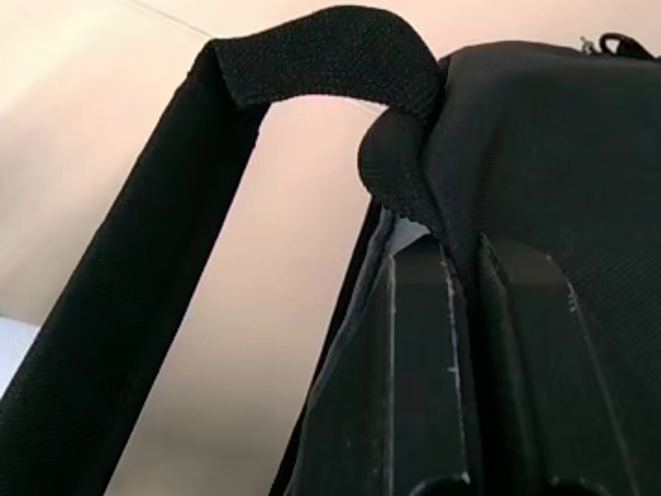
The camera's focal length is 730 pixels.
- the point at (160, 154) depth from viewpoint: 5.2 inches.
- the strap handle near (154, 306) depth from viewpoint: 5.0 inches.
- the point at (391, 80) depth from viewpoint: 5.0 inches.
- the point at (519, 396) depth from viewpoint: 2.5 inches.
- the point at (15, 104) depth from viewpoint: 16.0 inches.
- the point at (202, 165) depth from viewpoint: 5.3 inches.
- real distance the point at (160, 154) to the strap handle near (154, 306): 1.1 inches.
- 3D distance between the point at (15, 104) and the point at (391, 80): 13.2 inches.
